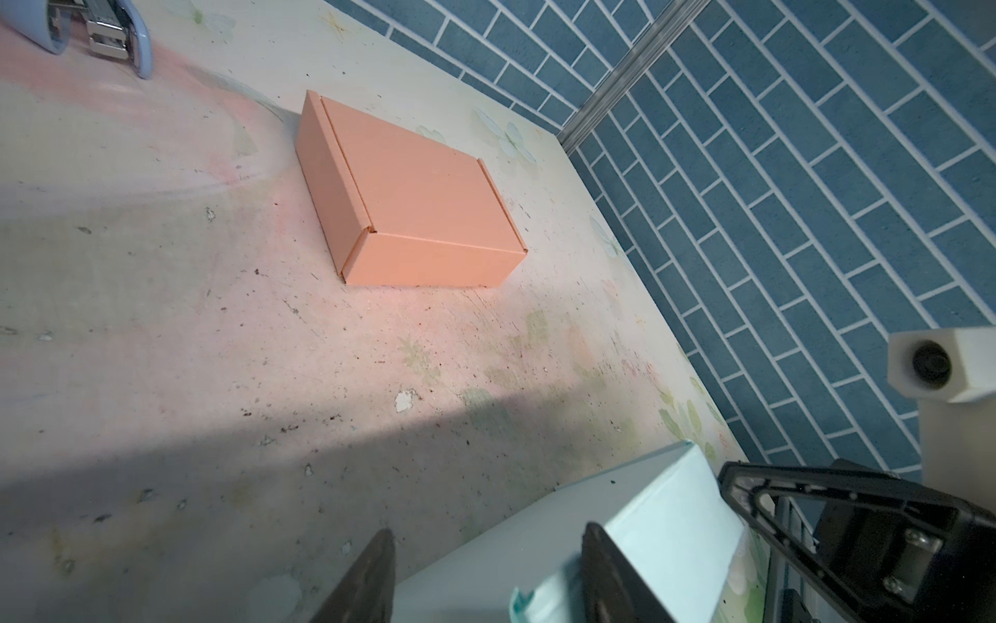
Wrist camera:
Along where the gripper points, the separation between its tips and the stapler at (126,22) is 0.167 metres.
Measured along the approach axis, the fingertips are short of the orange box at (413,215) by 0.170 metres.
For the jaws to point directly at the orange box at (413,215), the camera frame direction is up.
Compared with the fingertips, the stapler at (126,22) sits off to the side by 0.178 metres left.
With the gripper as reference, the orange box at (413,215) sits to the left.
